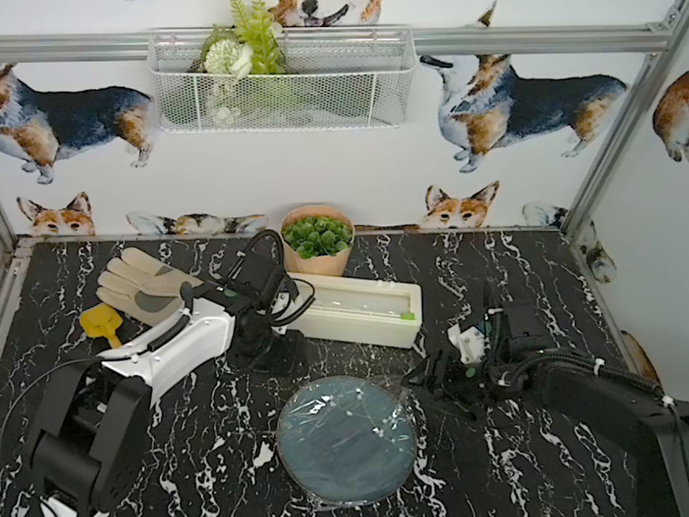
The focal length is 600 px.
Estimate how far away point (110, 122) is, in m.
1.069
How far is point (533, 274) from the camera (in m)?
1.181
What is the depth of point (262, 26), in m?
0.825
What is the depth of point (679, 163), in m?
0.969
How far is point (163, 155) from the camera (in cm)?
113.9
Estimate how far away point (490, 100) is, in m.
1.057
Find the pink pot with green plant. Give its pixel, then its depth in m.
(316, 239), 1.034 m
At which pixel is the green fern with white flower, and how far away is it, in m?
(248, 44), 0.835 m
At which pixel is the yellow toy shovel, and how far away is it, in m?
(100, 321), 1.088 m
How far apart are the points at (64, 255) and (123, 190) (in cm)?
18.2
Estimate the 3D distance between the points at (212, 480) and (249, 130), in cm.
54.4
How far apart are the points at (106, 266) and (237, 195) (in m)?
0.299
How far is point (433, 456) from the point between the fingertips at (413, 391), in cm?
10.6
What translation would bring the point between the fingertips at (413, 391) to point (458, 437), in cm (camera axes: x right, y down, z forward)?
7.5, 7.7, 1.5
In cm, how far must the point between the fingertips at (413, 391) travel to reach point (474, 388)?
13.4
